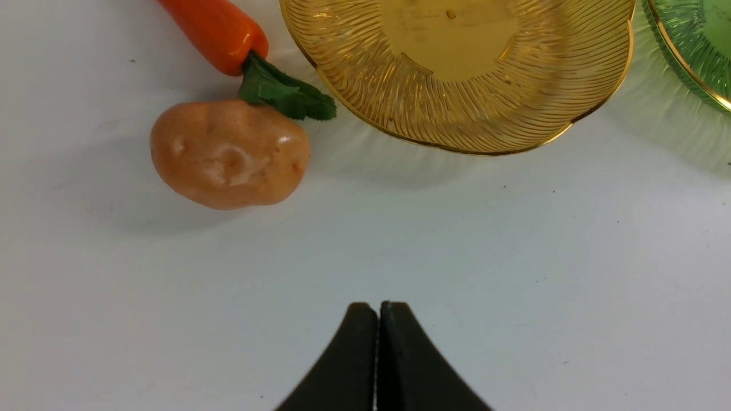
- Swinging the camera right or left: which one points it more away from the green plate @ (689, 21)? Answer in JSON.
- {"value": "left"}
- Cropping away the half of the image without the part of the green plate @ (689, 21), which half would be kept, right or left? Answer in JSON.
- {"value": "right"}
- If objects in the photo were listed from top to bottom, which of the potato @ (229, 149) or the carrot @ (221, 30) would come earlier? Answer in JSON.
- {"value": "the carrot"}
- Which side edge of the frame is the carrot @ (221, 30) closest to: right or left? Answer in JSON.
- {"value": "left"}
